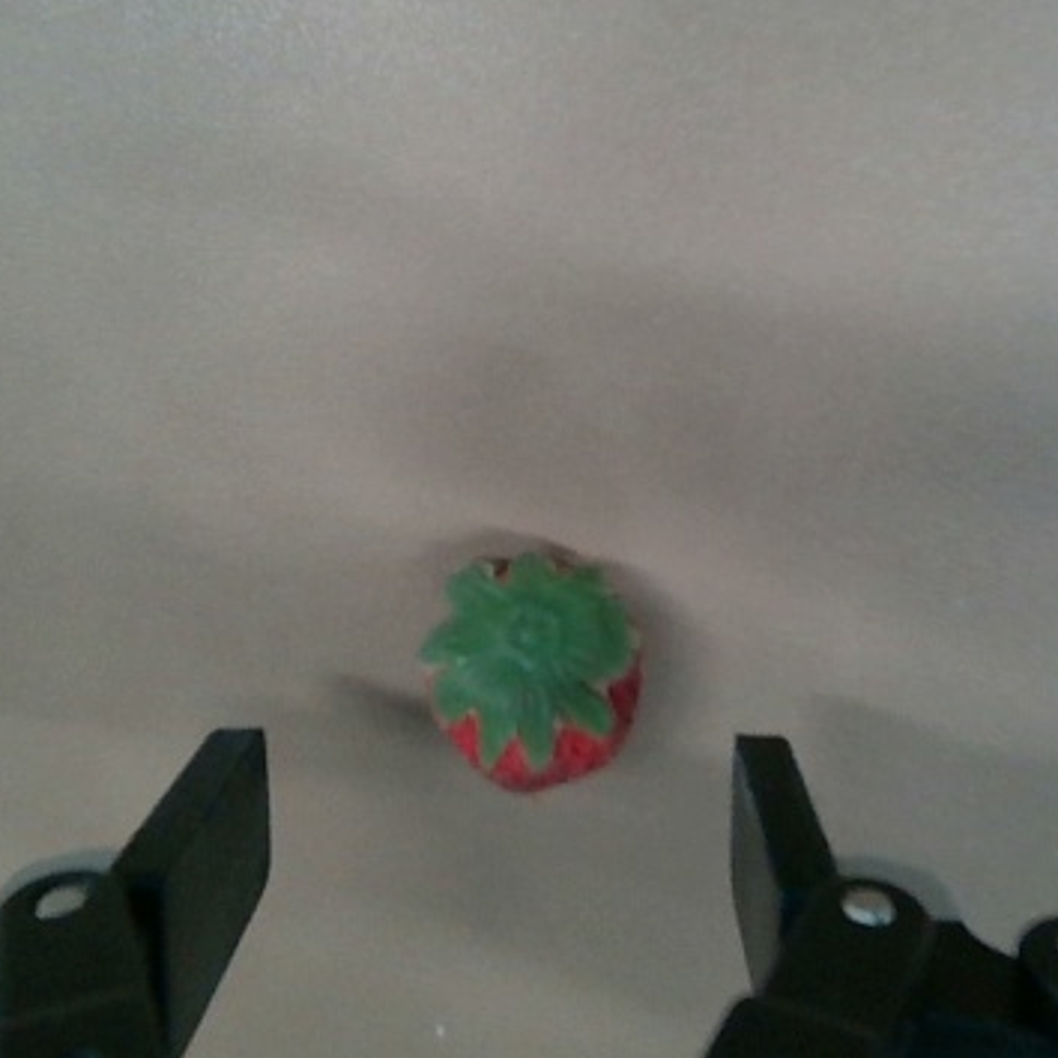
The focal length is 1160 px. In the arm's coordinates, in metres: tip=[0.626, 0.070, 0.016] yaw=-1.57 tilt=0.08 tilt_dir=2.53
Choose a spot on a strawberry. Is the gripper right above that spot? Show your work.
Strawberry: at (533, 659)
Going straight down, the gripper lands at: (508, 787)
Offset right in the picture ≈ 0.005 m
Offset up in the picture ≈ 0.022 m
Picture right, in the arm's axes = (cos(yaw), sin(yaw)) = (cos(-1.57), sin(-1.57)) = (0.001, -1.000)
Picture up, in the arm's axes = (-sin(yaw), cos(yaw)) = (1.000, 0.001)
Move = offset right × picture right + offset up × picture up = 0.005 × (0.001, -1.000) + 0.022 × (1.000, 0.001) = (0.022, -0.005) m
Goal = tip + move = (0.626, 0.070) + (0.022, -0.005) = (0.648, 0.065) m
Length of the move = √(0.022² + (-0.005)²) = 0.023 m
Lined up (within 0.02 m)? 0.023 ≥ 0.02, so no
